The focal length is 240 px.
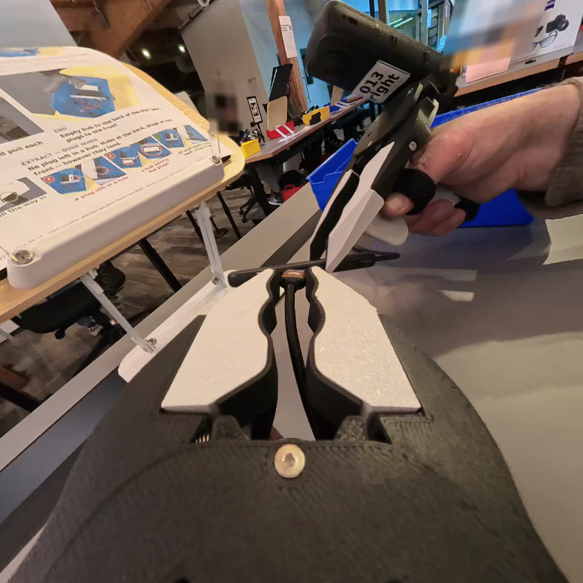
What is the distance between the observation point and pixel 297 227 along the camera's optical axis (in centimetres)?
50.7

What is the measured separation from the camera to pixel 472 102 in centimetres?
133.1

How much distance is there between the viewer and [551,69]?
1115mm

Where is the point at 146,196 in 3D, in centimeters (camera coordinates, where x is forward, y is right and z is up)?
(21.6, -12.8, 8.3)

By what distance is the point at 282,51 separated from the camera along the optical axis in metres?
3.58

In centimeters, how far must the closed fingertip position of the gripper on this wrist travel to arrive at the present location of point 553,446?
18.4

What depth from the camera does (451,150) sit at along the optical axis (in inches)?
7.00

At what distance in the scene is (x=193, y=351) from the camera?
0.256 ft

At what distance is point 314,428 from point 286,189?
2896mm

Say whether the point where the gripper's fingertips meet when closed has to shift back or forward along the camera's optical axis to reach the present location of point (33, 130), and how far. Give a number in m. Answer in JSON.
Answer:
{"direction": "forward", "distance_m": 0.082}

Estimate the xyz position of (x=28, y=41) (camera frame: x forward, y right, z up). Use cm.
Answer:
(289.7, -311.7, 296.2)

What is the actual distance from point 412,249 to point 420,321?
0.13 meters

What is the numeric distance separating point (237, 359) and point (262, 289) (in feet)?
0.13

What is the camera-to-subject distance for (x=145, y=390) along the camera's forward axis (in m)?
0.07

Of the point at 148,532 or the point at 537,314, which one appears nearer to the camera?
the point at 148,532

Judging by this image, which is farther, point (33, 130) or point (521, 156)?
point (33, 130)

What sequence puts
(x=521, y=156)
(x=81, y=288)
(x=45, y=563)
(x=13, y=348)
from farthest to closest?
(x=13, y=348), (x=81, y=288), (x=521, y=156), (x=45, y=563)

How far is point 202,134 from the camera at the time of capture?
30.4cm

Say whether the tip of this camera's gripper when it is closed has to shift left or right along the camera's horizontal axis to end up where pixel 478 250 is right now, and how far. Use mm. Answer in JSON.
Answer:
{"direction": "right", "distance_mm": 220}

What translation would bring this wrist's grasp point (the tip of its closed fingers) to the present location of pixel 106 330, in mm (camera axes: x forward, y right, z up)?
(1493, -1238, -273)

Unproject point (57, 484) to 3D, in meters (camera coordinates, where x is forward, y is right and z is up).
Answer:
(0.229, -0.219, -0.181)

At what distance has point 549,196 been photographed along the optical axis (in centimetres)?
20.6

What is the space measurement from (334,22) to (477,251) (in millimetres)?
262

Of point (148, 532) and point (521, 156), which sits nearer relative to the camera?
point (148, 532)

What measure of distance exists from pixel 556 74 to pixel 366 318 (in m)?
1.87

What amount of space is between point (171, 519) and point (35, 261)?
20.3 centimetres

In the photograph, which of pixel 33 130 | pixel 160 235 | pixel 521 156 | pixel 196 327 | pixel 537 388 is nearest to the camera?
pixel 196 327
